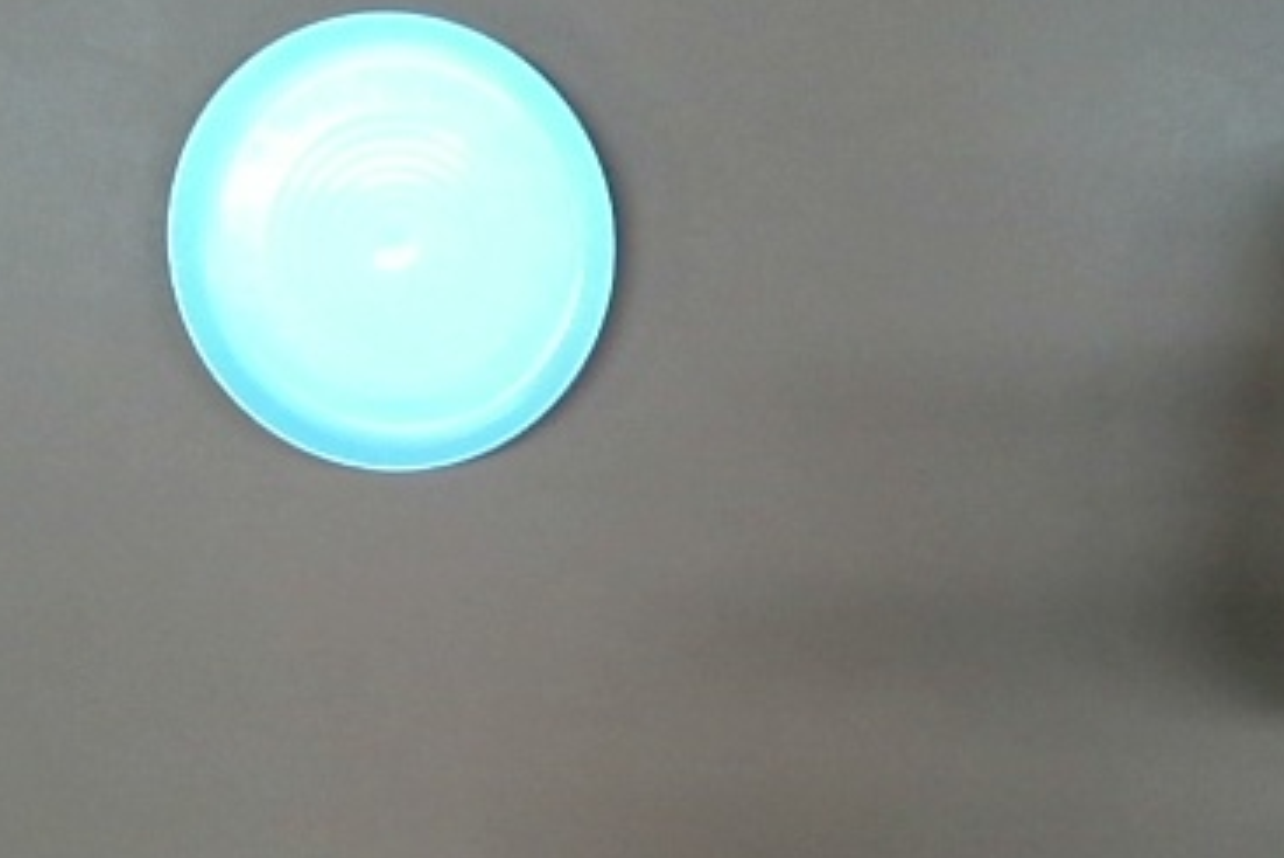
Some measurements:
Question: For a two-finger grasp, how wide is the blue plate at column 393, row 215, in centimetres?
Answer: The breadth of the blue plate at column 393, row 215 is about 18.8 cm.

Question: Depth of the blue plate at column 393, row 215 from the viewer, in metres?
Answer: The z-distance from the camera to the blue plate at column 393, row 215 is 0.574 m.

